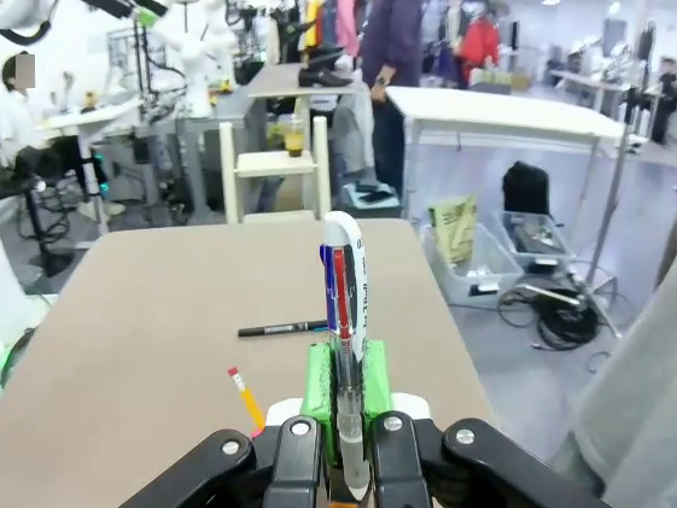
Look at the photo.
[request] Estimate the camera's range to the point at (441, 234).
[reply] 2.21 metres.
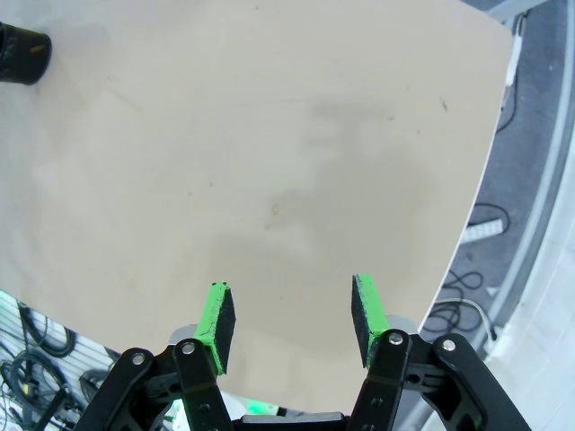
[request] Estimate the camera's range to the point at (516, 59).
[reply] 1.06 metres.
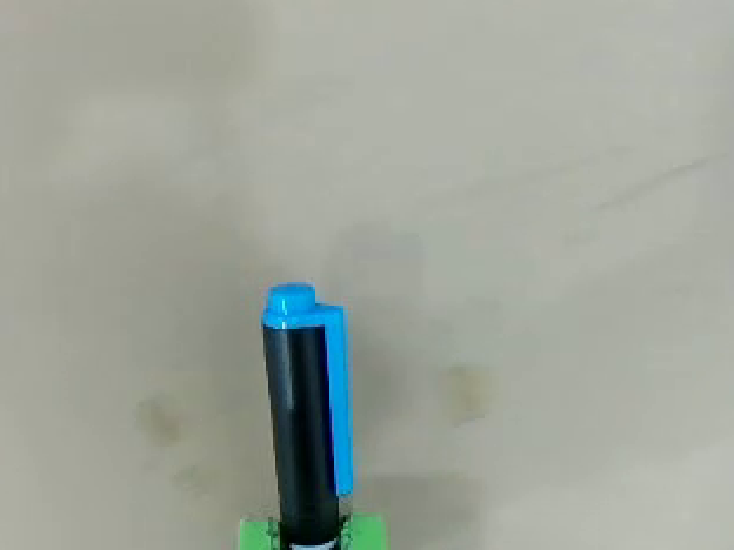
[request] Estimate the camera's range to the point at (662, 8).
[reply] 0.15 metres.
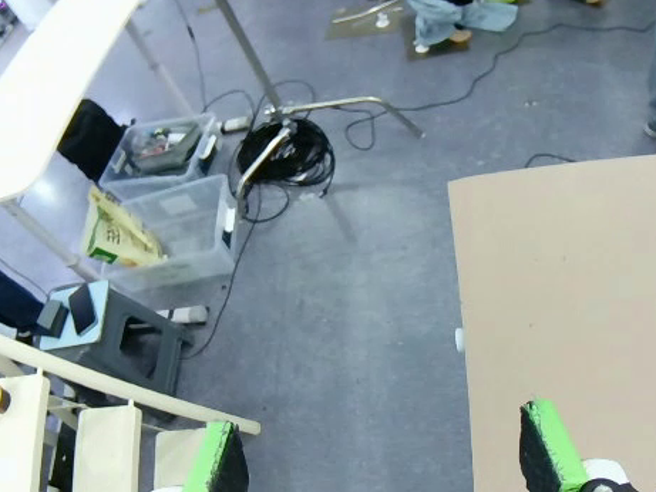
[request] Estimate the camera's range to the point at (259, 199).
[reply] 2.00 metres.
